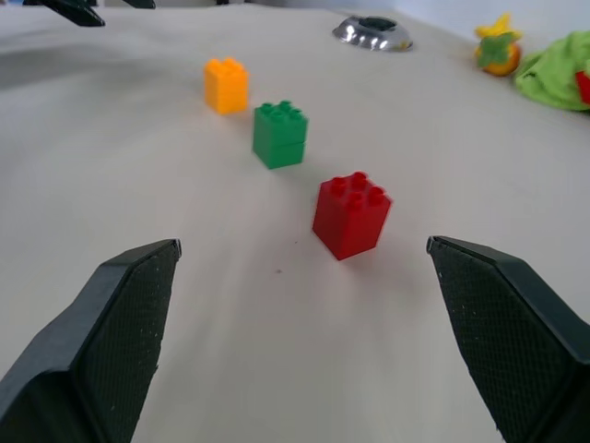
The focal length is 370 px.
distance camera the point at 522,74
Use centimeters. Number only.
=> 52.2
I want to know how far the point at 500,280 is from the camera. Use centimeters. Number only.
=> 7.1
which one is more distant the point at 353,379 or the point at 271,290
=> point at 271,290
